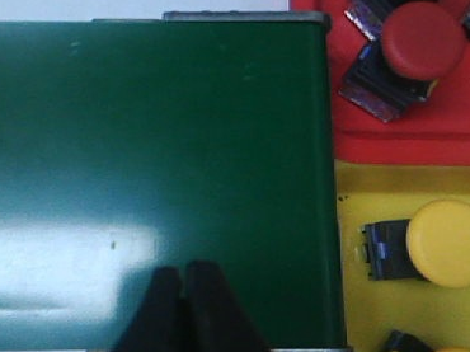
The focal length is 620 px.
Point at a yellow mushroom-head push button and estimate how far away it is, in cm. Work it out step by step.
Position in the image: (450, 235)
Edges: (451, 200), (451, 286)
Span in pixels = 286 - 200 = 86 px
True span: about 3.6 cm
Depth = focal length * true span / span in pixels = 620 * 3.6 / 86 = 26.0 cm
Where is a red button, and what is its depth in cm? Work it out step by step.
Position in the image: (422, 38)
Edges: (392, 12), (450, 71)
Span in pixels = sqrt((450 - 392)^2 + (71 - 12)^2) = 83 px
True span: about 3.7 cm
Depth = focal length * true span / span in pixels = 620 * 3.7 / 83 = 27.6 cm
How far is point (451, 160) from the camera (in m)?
0.317
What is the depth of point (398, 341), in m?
0.305
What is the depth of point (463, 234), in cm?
26.6
